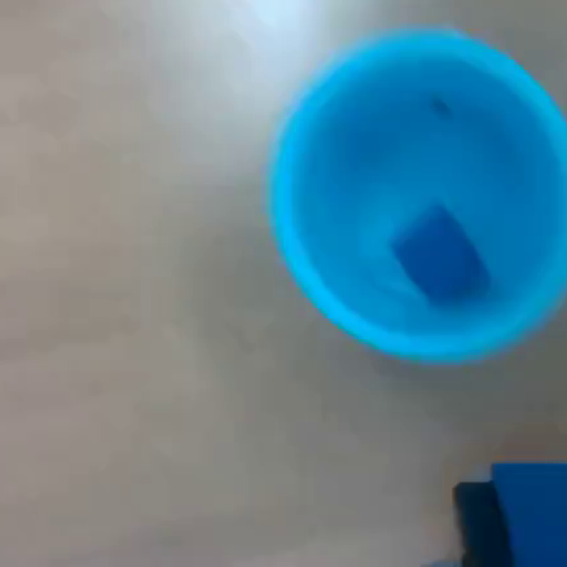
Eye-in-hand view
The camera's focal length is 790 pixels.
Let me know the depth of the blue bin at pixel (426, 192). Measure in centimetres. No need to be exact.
32 centimetres.
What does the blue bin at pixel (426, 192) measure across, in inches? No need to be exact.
About 4 inches.
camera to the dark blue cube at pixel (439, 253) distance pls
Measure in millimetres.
Its depth is about 292 millimetres.
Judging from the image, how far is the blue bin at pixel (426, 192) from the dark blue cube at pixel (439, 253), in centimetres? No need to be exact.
Somewhere around 4 centimetres.
